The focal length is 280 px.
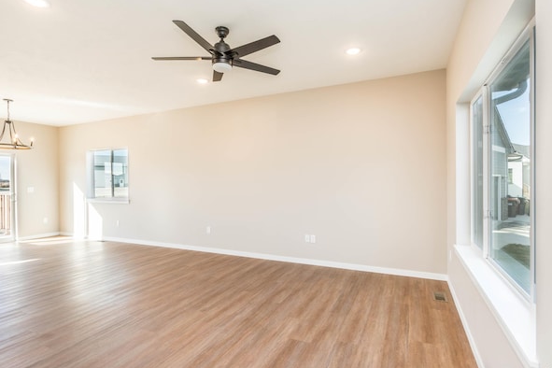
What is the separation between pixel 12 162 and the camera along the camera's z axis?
21.6 ft

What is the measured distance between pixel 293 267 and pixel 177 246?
8.62 feet

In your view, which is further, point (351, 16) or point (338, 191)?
point (338, 191)

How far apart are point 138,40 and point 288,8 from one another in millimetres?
1607

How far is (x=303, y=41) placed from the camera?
2.88m

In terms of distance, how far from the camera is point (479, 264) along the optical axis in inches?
89.7

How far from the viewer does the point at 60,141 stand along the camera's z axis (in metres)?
7.31

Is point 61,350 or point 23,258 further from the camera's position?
point 23,258

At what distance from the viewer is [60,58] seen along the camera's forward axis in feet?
10.6

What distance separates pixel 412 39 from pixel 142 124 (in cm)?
538

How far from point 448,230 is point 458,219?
57 cm

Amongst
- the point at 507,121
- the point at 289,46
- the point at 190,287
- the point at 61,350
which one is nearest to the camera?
the point at 507,121

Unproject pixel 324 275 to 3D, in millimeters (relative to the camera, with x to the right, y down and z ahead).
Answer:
(691, 1286, 3898)

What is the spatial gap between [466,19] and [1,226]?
9310 millimetres

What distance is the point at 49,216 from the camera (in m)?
7.20

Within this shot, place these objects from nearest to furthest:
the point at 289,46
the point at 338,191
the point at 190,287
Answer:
the point at 289,46
the point at 190,287
the point at 338,191

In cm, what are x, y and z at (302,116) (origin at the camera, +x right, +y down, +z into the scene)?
(43, -110, 444)

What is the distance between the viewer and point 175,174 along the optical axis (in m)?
5.66

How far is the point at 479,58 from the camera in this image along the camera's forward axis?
6.11ft

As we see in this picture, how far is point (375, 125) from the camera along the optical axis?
12.9 ft

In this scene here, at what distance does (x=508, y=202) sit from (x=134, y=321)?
332cm

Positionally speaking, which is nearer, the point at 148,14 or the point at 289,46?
the point at 148,14

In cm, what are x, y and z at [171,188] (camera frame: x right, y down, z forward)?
(-213, 8, 570)
